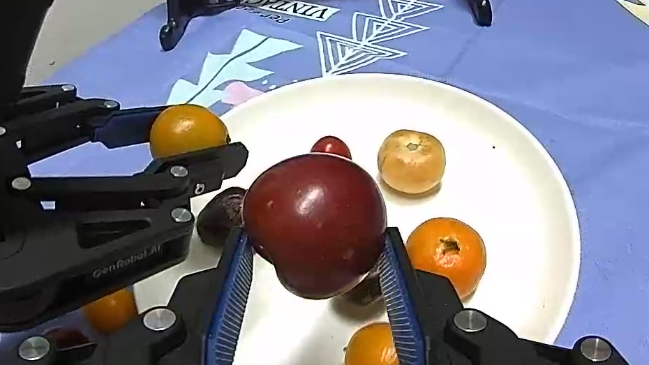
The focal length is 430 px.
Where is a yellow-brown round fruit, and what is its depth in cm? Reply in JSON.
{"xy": [412, 157], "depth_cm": 24.9}
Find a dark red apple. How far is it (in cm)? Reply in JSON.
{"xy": [315, 217], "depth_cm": 9.9}
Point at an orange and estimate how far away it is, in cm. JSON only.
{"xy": [444, 246], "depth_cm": 19.4}
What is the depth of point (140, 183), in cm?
14.2
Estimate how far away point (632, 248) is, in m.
0.21
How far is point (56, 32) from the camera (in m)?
1.16
